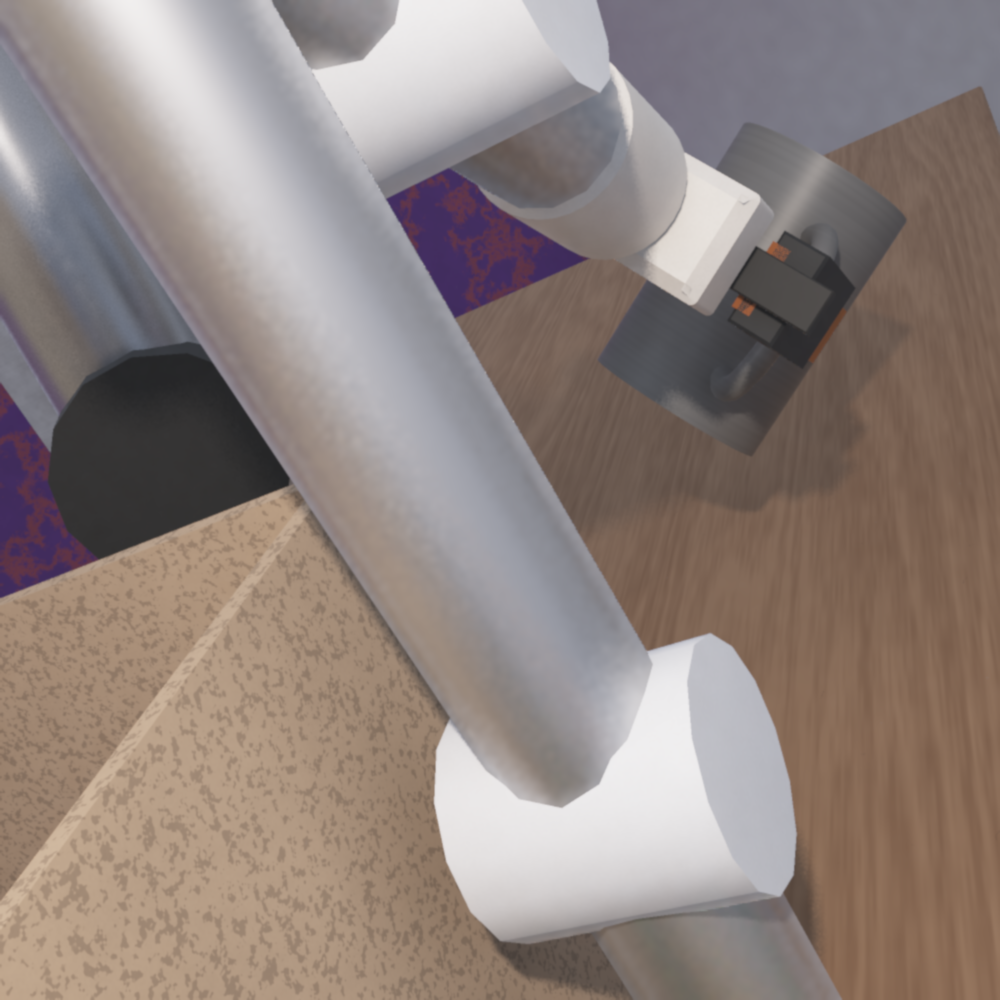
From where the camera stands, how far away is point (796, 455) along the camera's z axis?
72.8 cm

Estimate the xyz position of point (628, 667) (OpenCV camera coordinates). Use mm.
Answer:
(25, 33, 262)

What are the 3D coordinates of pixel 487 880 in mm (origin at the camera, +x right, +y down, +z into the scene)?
(-3, 79, 274)

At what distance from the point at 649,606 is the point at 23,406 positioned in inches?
110.38

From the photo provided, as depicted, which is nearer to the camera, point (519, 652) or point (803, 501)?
point (519, 652)

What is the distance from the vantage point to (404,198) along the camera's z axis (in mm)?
4003

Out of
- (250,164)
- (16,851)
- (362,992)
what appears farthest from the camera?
(16,851)

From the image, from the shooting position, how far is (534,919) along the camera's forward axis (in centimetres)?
27.7

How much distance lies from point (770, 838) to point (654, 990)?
0.146 feet

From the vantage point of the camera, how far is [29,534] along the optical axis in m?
3.446

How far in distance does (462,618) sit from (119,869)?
0.242 ft

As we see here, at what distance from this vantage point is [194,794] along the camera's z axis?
0.813 ft

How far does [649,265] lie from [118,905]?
9.38 inches

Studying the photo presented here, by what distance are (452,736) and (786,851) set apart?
0.075 meters

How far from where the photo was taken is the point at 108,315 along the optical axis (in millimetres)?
584

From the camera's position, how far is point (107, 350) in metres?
0.587

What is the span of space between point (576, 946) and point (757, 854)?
105mm

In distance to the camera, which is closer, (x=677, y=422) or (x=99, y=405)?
(x=99, y=405)

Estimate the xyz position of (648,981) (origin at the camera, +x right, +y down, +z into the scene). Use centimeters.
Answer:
(3.2, 10.4, 28.7)

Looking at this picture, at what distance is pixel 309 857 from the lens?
0.271 metres

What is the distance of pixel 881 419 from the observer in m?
0.715

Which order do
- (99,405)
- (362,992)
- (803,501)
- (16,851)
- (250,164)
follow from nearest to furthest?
(250,164) < (362,992) < (16,851) < (99,405) < (803,501)

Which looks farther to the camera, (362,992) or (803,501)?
(803,501)
